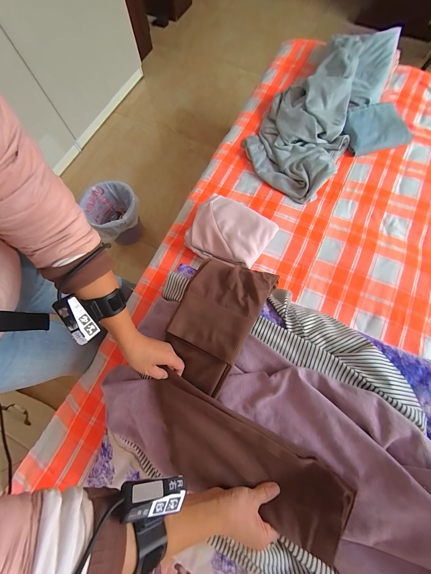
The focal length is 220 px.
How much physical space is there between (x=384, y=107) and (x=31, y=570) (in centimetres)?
138.9

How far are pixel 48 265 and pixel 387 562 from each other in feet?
1.971

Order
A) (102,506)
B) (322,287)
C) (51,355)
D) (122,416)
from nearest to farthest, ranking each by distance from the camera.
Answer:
(102,506), (122,416), (51,355), (322,287)

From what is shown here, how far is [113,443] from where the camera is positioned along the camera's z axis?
464 millimetres

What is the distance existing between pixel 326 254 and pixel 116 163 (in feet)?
4.820

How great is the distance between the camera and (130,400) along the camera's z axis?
0.433 m

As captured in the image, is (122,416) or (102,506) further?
(122,416)

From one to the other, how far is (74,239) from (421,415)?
0.563 meters

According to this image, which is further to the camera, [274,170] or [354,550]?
[274,170]

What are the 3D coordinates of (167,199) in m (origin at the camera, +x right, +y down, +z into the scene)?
(-0.323, -0.582, 1.469)

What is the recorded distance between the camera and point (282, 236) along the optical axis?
729 millimetres

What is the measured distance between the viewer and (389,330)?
0.638m

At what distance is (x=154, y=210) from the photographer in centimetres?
145.0

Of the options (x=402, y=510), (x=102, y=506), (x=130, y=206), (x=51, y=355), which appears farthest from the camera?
(x=130, y=206)

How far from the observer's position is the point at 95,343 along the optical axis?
2.204ft

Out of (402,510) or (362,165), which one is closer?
(402,510)

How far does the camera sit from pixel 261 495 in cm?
33.4

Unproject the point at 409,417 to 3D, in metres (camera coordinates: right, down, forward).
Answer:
(0.289, 0.194, 0.341)

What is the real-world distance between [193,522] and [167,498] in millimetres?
70

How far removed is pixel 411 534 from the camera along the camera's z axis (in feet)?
0.979

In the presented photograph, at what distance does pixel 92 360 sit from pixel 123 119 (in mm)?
1748

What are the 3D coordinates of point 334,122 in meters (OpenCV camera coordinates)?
(0.437, -0.607, 0.823)

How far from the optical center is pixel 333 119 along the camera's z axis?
32.94 inches
